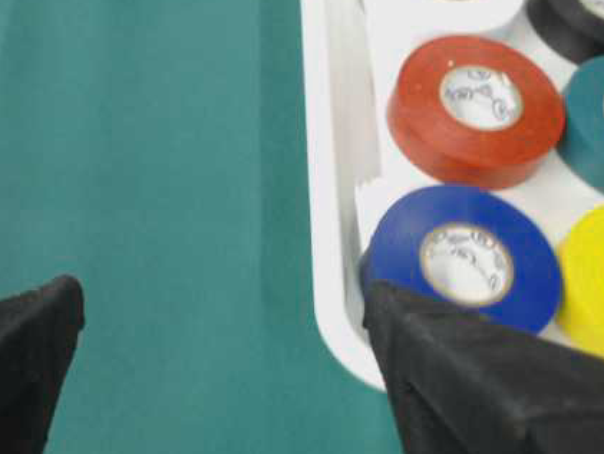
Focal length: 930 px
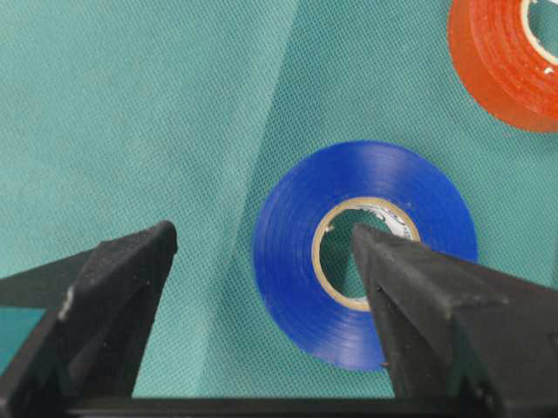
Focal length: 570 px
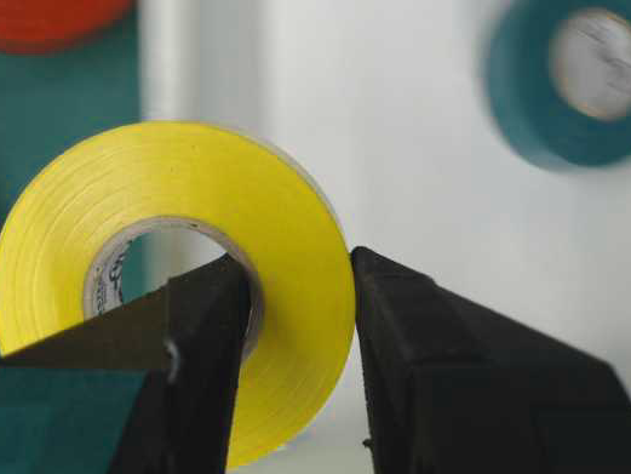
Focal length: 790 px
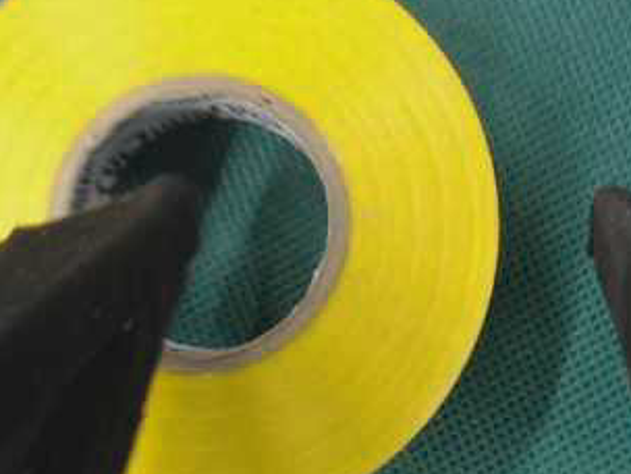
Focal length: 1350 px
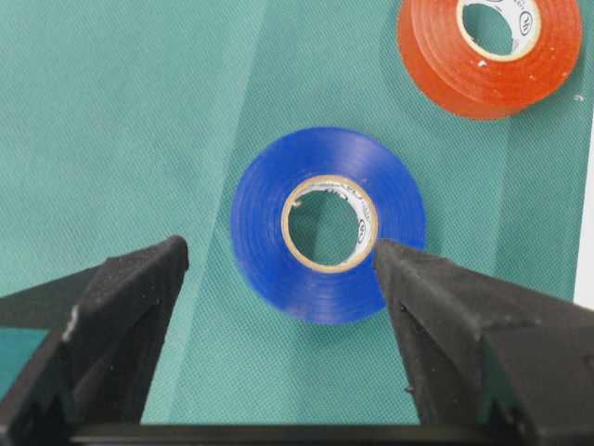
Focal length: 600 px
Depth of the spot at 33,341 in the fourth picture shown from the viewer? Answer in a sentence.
I'd estimate 107 millimetres.
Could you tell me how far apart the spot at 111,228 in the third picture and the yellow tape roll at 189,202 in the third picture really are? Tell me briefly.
Somewhere around 14 millimetres.
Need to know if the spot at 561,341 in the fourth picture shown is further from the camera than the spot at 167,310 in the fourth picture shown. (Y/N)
Y
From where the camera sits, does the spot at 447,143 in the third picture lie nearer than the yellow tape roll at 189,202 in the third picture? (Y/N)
N
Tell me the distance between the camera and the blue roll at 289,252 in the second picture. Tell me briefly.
Approximately 182 millimetres.
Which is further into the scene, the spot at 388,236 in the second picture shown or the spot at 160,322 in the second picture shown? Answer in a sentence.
The spot at 160,322 in the second picture shown is more distant.
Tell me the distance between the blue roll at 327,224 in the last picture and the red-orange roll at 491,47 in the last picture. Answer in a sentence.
My estimate is 109 millimetres.
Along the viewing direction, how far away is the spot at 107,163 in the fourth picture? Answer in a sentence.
I'd estimate 178 millimetres.
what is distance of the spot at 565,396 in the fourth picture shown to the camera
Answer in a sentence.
The camera is 182 millimetres from the spot at 565,396 in the fourth picture shown.
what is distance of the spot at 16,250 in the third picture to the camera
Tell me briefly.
About 133 millimetres.
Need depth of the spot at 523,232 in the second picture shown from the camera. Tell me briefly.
210 millimetres, roughly.
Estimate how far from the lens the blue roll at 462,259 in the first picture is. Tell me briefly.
371 millimetres or so.
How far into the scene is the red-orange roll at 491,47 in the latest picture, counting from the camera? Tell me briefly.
265 millimetres.
